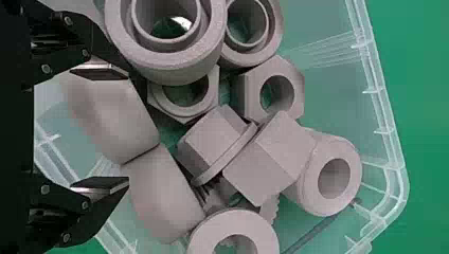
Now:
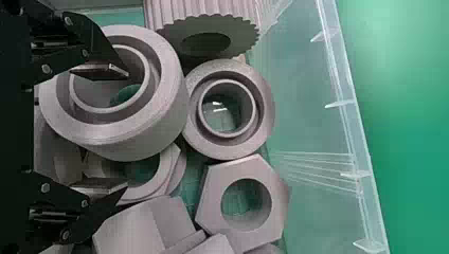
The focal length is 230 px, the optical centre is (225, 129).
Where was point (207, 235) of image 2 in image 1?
[256, 125]
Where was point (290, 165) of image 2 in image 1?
[301, 57]
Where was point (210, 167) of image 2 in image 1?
[245, 74]
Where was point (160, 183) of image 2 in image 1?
[212, 97]
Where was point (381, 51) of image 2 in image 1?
out of view
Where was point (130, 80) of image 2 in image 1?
[161, 15]
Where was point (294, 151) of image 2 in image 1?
[305, 44]
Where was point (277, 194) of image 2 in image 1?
[296, 80]
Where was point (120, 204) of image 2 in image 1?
[188, 121]
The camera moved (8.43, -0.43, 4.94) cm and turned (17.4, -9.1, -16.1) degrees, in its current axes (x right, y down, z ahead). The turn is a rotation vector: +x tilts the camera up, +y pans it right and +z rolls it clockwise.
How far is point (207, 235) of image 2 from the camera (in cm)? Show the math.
Same point in image 1: (256, 125)
Lens distortion: small
Corrected for the turn = (256, 125) rotated by (-17.4, 9.1, 16.1) degrees = (286, 212)
Disparity in x = 286 - 207 = 79 px
Pixels from centre = 286 - 225 = 61 px
Depth = (focal length * move right - pixels from centre * move ahead) / disparity = (230 * 8.43 - 61 * 4.94) / 79 = (1938.9 - 301.34) / 79 = 1637.56 / 79 = 20.7 cm
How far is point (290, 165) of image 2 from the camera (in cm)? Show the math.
Same point in image 1: (301, 57)
Lens distortion: small
Corrected for the turn = (301, 57) rotated by (-17.4, 9.1, 16.1) degrees = (349, 156)
Disparity in x = 349 - 290 = 59 px
Pixels from centre = 349 - 225 = 124 px
Depth = (focal length * move right - pixels from centre * move ahead) / disparity = (230 * 8.43 - 124 * 4.94) / 59 = (1938.9 - 612.56) / 59 = 1326.34 / 59 = 22.5 cm
